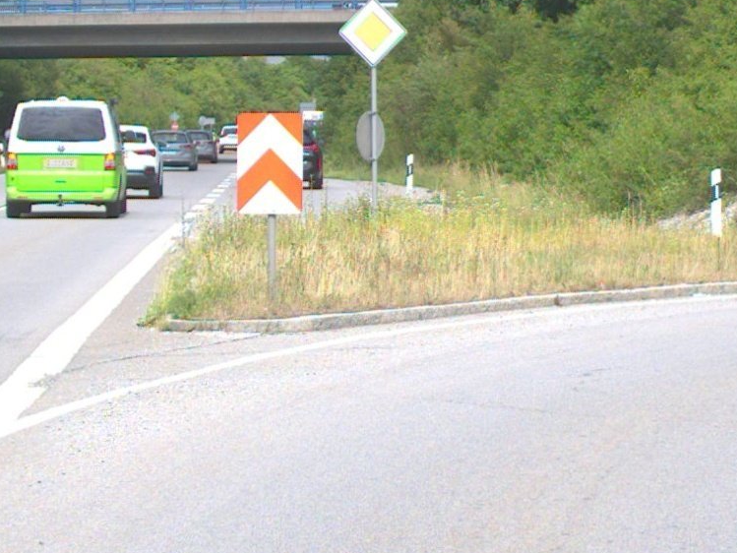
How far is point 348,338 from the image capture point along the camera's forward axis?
23.3 metres

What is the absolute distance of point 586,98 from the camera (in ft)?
244

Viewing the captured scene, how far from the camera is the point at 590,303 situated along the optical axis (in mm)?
27521

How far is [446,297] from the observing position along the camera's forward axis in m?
26.2

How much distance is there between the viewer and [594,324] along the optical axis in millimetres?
25043
